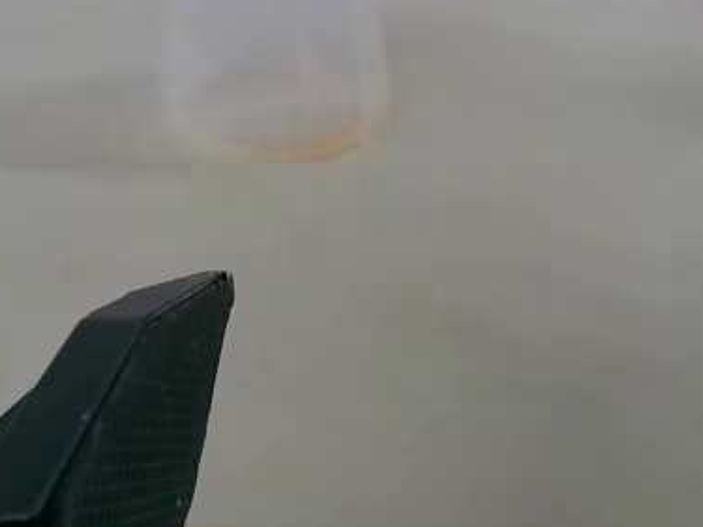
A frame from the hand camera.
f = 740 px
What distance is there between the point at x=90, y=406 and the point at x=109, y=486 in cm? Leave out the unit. 0.7
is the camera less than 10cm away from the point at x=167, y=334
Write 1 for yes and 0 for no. 1
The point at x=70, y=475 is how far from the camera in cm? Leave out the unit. 6.2
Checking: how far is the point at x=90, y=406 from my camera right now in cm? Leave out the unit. 6.6
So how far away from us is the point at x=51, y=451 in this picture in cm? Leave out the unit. 6.3
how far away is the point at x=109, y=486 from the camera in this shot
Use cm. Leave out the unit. 6.7
